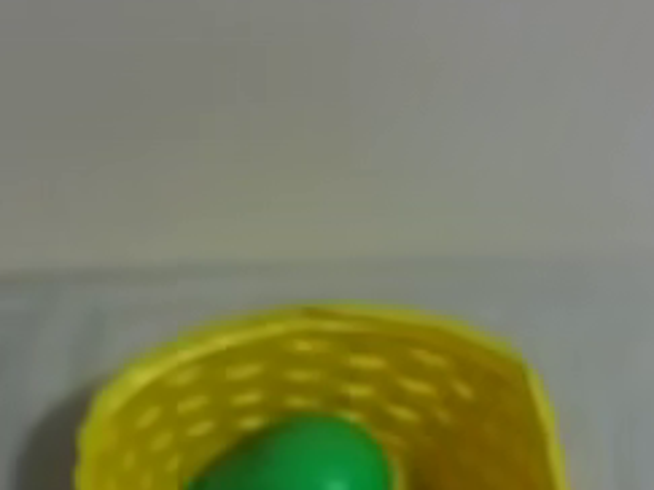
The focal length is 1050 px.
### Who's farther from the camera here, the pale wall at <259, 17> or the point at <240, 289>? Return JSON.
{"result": "point at <240, 289>"}

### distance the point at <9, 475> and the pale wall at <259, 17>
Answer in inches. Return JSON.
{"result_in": 9.7}

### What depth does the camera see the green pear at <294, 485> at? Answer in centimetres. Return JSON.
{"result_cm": 42.2}

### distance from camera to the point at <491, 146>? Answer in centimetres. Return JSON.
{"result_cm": 47.6}

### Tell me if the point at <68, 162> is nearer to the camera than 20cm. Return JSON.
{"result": false}

